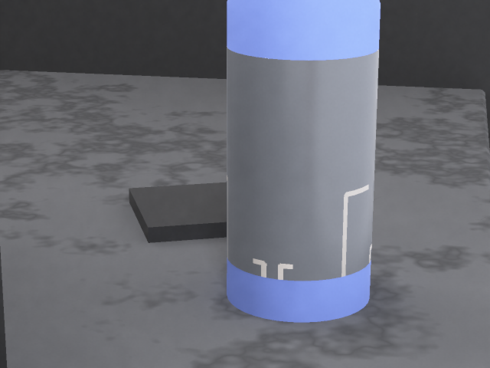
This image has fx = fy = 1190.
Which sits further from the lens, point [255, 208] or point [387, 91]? point [387, 91]
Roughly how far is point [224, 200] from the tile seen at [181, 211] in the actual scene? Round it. 1 in
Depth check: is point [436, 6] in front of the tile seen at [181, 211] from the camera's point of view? nope
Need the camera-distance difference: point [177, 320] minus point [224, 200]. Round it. -4 in
